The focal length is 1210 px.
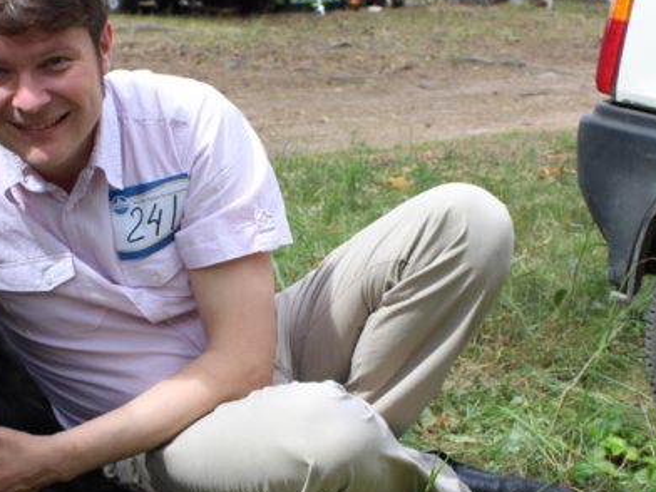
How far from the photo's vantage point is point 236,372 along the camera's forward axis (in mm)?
2623

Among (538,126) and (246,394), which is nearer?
(246,394)

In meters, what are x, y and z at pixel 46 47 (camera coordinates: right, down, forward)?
(-0.56, -0.39, 2.41)

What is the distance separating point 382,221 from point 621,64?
78 centimetres

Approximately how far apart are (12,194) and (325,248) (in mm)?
2238

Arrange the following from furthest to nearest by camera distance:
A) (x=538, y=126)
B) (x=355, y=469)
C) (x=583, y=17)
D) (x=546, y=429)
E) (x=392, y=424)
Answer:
1. (x=583, y=17)
2. (x=538, y=126)
3. (x=546, y=429)
4. (x=392, y=424)
5. (x=355, y=469)

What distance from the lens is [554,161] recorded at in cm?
684

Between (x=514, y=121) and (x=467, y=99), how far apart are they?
3.80 feet

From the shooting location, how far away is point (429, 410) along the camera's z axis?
3575 millimetres

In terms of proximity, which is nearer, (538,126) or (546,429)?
(546,429)

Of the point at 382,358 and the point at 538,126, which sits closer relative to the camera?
the point at 382,358

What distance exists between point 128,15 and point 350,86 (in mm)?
5224

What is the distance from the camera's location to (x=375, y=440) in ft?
7.85

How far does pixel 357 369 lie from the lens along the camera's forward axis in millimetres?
2838

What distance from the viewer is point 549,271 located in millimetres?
4404

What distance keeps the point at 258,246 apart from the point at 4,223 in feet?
1.83

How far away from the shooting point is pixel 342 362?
116 inches

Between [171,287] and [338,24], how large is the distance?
40.6 ft

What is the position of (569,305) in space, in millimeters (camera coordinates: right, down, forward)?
(799, 199, 4085)

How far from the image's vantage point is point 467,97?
1024 cm

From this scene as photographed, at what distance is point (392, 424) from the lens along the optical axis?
9.36ft

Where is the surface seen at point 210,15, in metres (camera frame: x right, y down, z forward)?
(-1.49, -2.89, 15.39)

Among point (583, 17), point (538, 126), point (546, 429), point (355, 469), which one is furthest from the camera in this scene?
point (583, 17)
